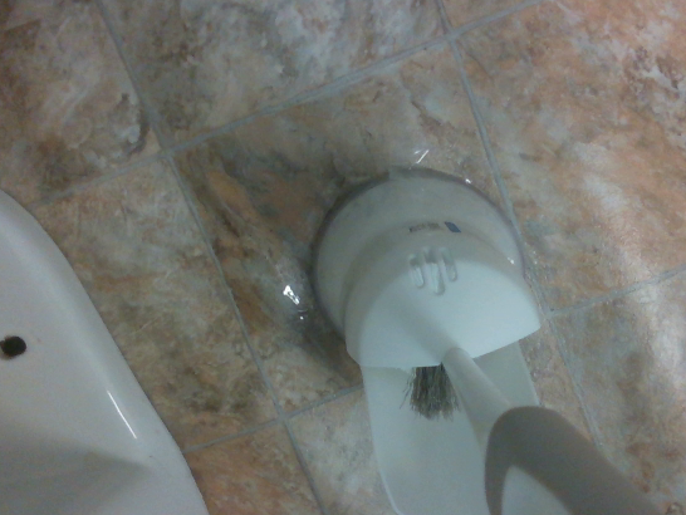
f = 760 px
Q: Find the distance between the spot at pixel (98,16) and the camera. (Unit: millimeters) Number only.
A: 478
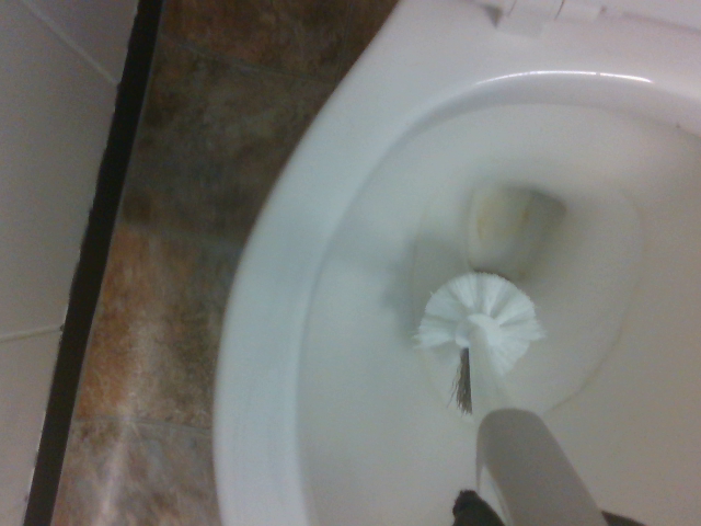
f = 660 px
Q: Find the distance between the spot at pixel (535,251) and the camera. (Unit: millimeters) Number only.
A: 588
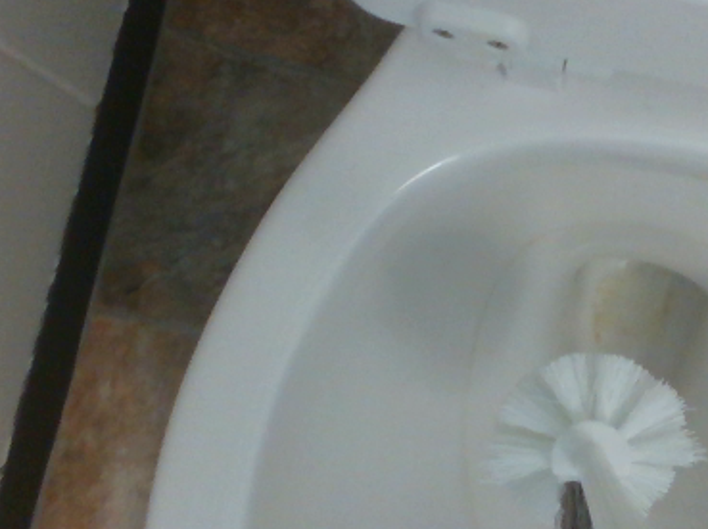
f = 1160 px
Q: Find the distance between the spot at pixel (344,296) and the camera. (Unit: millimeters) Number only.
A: 466
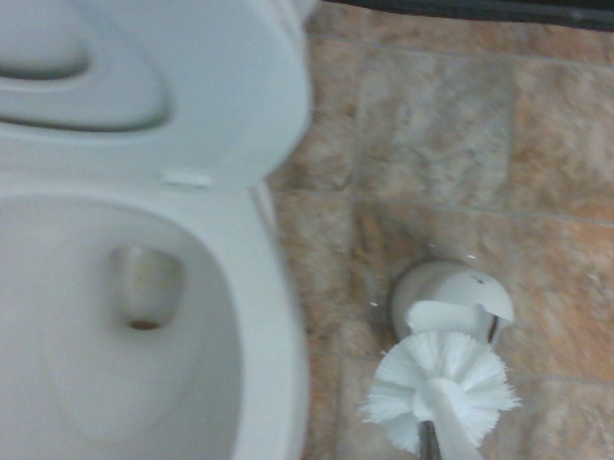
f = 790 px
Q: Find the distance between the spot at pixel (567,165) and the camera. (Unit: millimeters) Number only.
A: 987
